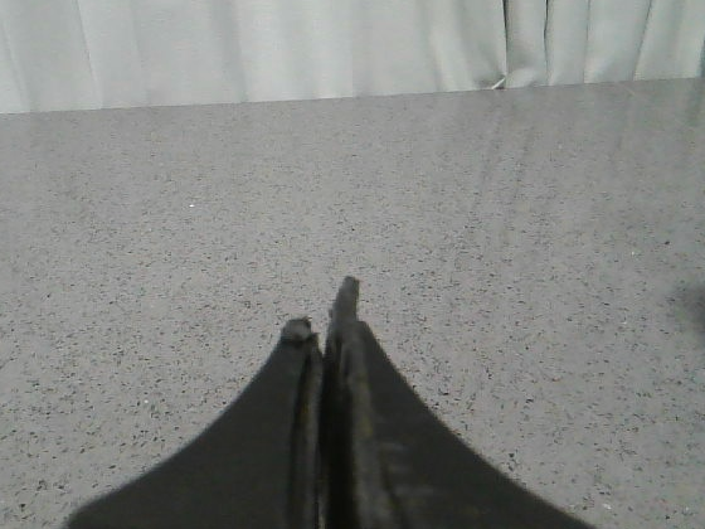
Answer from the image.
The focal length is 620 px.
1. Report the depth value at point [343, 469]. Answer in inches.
3.4in
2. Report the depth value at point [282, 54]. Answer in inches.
30.1in
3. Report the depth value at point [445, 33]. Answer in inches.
30.6in
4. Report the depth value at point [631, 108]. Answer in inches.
29.3in
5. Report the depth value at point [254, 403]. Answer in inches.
3.4in
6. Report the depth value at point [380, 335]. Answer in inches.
15.9in
